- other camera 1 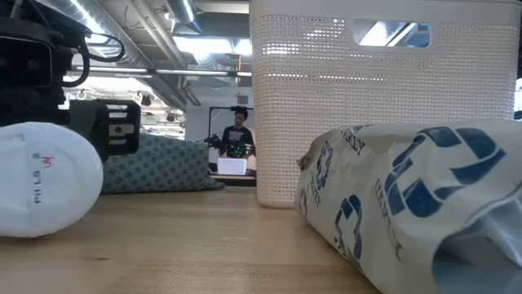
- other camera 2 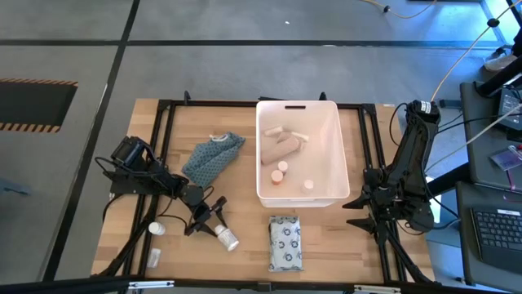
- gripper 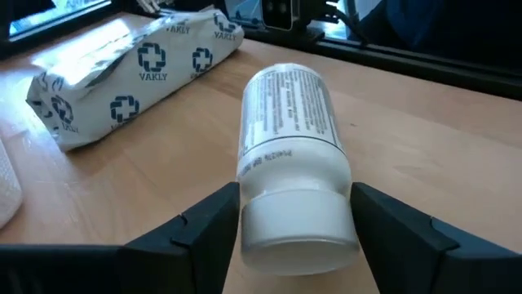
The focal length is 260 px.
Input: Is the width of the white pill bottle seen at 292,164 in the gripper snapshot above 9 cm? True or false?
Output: False.
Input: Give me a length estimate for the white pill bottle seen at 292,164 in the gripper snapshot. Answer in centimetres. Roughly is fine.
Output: 10 cm.
